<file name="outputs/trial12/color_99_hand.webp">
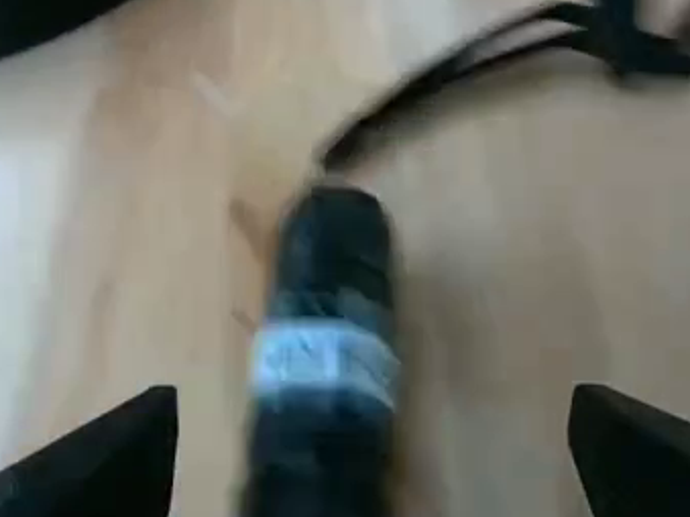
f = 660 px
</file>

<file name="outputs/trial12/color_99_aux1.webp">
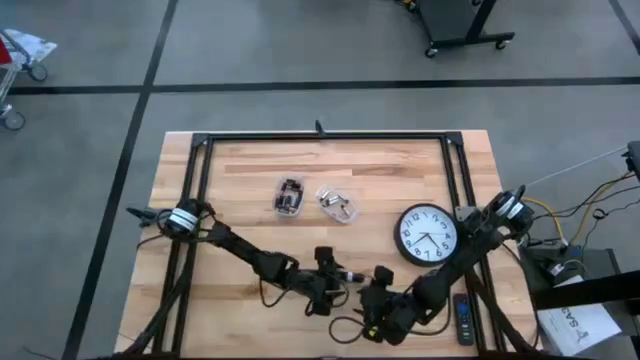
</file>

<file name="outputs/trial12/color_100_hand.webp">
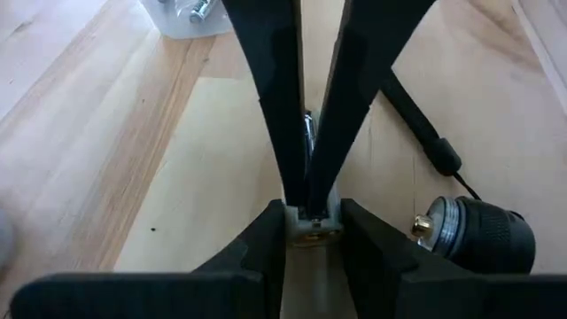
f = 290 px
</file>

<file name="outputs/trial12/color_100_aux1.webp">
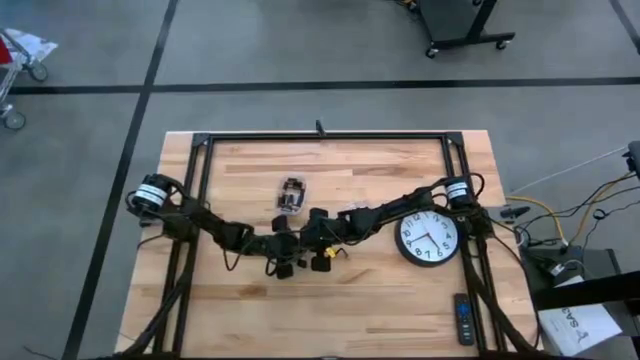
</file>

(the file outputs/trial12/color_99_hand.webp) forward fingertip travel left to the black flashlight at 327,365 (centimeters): 1.4
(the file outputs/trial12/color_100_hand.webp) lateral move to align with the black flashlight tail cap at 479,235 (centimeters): 4.8 right
